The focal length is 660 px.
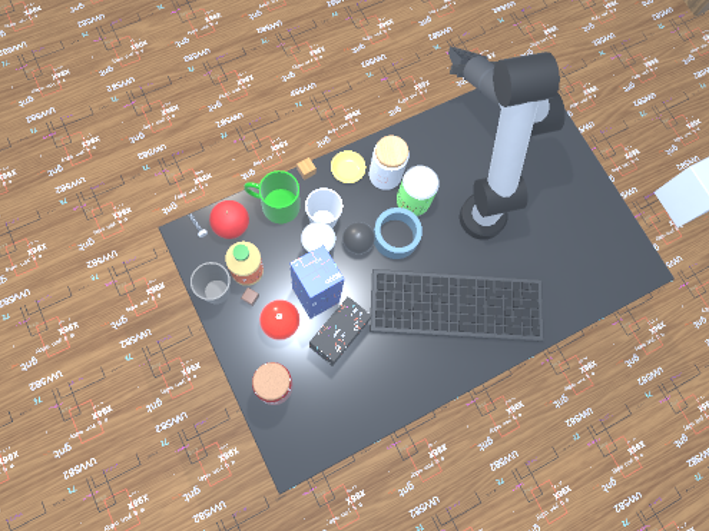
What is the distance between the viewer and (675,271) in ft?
7.71

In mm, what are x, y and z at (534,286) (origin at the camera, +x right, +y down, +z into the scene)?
(377, 45, 1368)

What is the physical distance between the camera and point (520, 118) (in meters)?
1.08

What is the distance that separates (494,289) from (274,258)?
46.3 centimetres

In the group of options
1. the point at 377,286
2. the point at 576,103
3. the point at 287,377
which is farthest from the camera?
the point at 576,103

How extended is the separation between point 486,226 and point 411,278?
19.4 centimetres

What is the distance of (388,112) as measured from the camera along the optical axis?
243.7 cm

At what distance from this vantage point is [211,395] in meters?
2.14

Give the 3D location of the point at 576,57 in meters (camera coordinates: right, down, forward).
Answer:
(0.878, -0.821, 2.552)

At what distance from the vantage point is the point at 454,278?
1362mm

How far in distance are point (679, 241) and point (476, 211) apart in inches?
54.83

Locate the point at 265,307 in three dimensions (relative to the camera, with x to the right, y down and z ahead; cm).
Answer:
(-17.2, 8.0, 128.4)

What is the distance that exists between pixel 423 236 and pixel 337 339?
30.6 cm

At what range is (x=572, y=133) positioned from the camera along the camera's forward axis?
1.49 meters

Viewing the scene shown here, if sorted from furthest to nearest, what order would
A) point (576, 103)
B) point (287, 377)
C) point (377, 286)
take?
point (576, 103) > point (377, 286) > point (287, 377)

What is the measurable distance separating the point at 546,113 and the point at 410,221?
0.37 m

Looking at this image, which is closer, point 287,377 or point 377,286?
point 287,377

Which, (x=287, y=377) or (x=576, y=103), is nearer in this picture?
(x=287, y=377)

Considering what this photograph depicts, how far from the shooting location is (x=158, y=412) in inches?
83.15

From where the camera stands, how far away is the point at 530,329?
4.409ft

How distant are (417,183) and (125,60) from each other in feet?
5.23

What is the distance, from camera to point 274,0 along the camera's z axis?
2.53 meters
